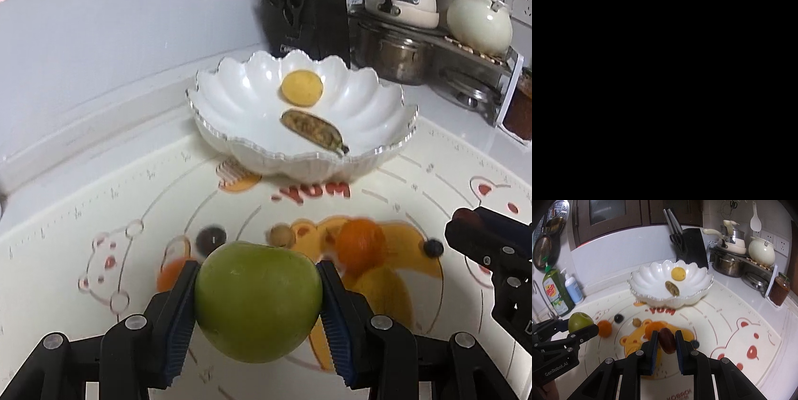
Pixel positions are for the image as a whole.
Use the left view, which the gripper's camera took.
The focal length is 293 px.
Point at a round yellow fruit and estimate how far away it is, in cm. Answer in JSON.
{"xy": [302, 87], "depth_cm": 39.5}
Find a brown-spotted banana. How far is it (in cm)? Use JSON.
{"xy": [314, 131], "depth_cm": 34.2}
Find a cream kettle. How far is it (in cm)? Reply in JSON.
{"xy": [480, 22], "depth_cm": 37.9}
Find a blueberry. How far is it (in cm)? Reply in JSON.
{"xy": [433, 248], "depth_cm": 23.8}
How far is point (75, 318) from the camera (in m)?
0.196
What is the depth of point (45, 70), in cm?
28.0
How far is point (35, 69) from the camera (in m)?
0.269
